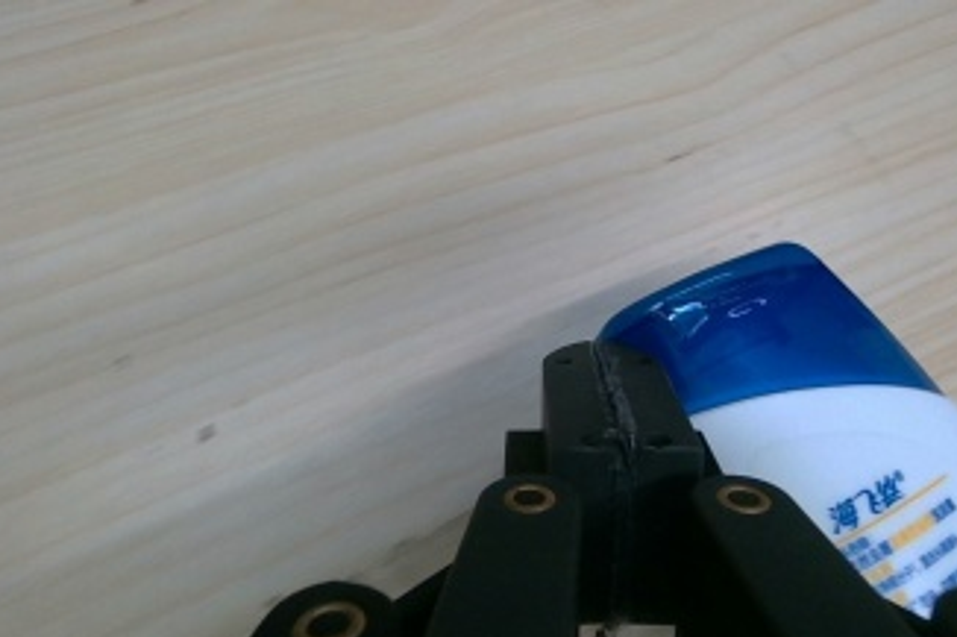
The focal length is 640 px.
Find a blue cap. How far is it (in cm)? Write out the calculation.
Pixel: (758, 330)
Endpoints: (603, 340), (872, 317)
Size in pixels = √((872 − 603)² + (340 − 317)²) = 270 px
Physical size ≈ 4.4 cm
Depth = focal length × physical size / size in pixels = 640 × 4.4 / 270 = 10.4 cm
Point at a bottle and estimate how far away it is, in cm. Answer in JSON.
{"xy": [823, 415], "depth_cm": 9.3}
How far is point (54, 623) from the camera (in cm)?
10.7
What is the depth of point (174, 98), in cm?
14.4
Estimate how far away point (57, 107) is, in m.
0.141
